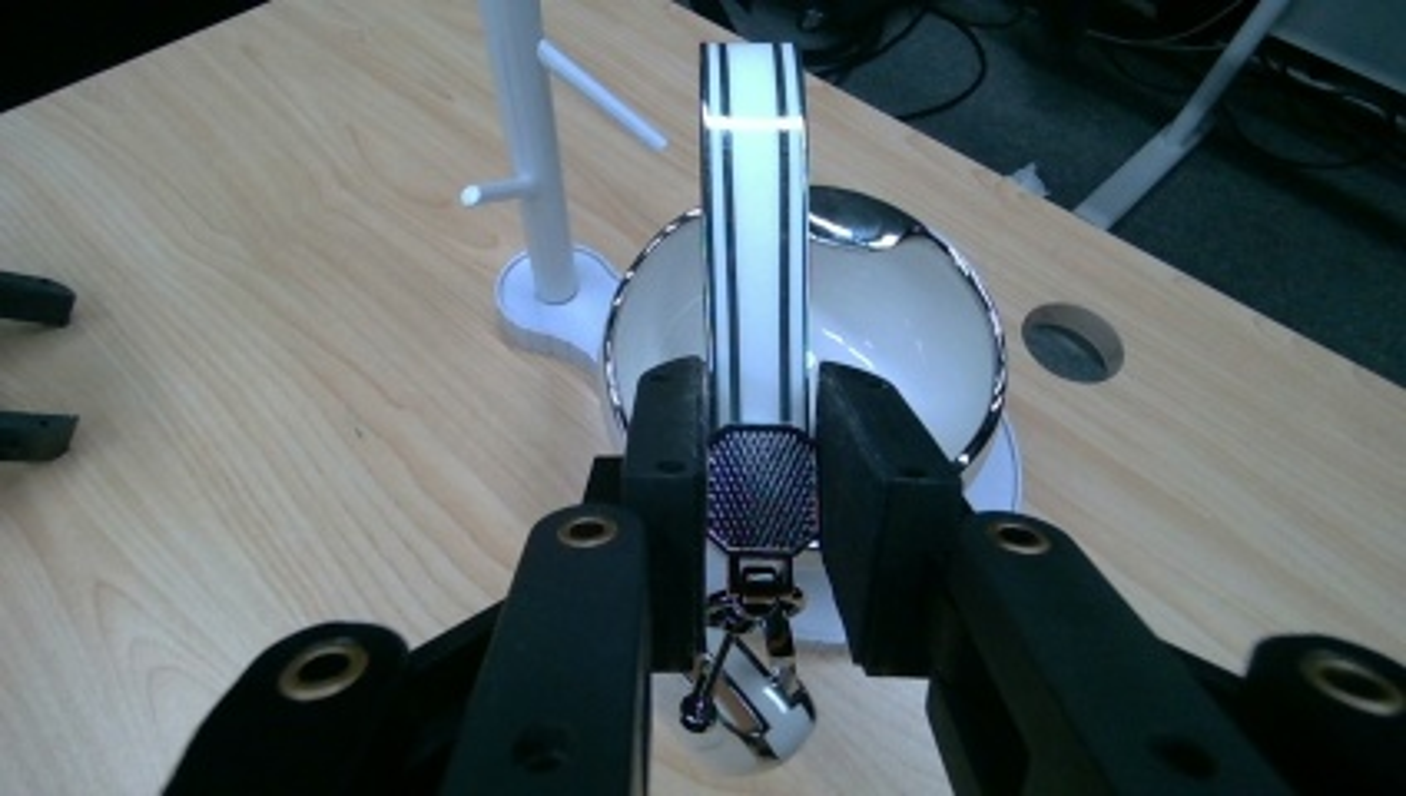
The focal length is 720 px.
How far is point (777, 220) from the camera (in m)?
0.10
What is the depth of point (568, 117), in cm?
43.6
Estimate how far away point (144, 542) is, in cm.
28.6
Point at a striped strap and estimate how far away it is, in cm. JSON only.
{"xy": [751, 233], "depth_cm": 10.3}
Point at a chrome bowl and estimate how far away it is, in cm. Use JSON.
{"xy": [863, 313], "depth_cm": 27.4}
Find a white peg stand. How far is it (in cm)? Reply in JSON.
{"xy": [532, 184], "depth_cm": 28.0}
